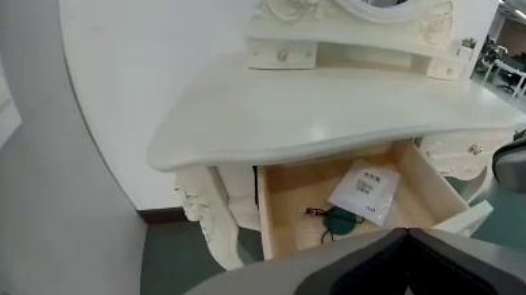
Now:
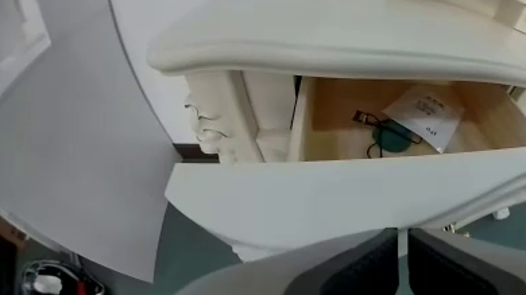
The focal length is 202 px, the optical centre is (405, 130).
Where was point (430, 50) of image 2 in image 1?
[338, 135]
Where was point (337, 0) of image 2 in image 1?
[274, 93]
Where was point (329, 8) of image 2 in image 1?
[269, 106]
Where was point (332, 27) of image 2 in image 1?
[272, 128]
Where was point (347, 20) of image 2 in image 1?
[282, 118]
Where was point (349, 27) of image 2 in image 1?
[284, 126]
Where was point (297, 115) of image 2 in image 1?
[259, 190]
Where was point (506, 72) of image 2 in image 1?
[399, 133]
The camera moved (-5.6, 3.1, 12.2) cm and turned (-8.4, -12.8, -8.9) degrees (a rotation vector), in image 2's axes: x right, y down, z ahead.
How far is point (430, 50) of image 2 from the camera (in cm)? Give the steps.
Same point in image 1: (338, 135)
Lens distortion: small
Without the rotation = (338, 135) rotated by (8.4, 12.8, 8.9) degrees = (387, 99)
Disparity in y = 99 - 50 = 49 px
Pixels from centre = 99 - 130 = -31 px
Depth = (focal length * move down - pixels from centre * move ahead) / disparity = (202 * 3.1 - (-31) * 12.2) / 49 = (626.2 - (-378.2)) / 49 = 1004.4 / 49 = 20.5 cm
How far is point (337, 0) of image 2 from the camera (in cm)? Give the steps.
Same point in image 1: (274, 93)
Lens distortion: too large to triangulate
Depth: about 25.9 cm
